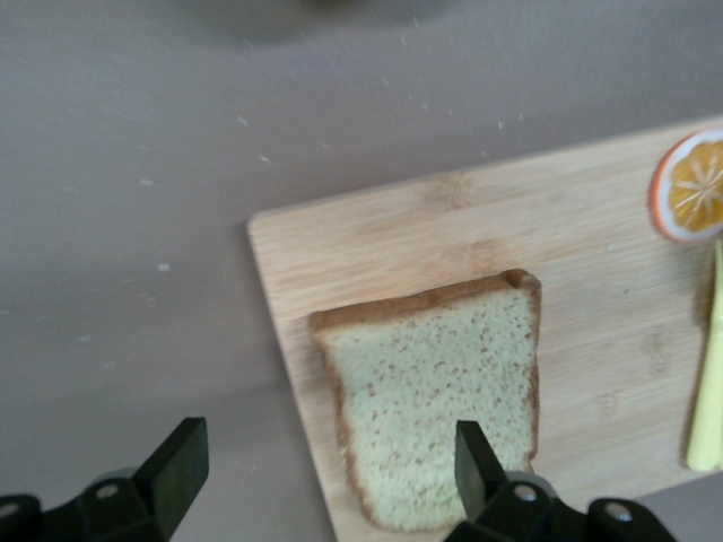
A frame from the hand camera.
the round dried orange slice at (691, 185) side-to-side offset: Right: 7.2 inches
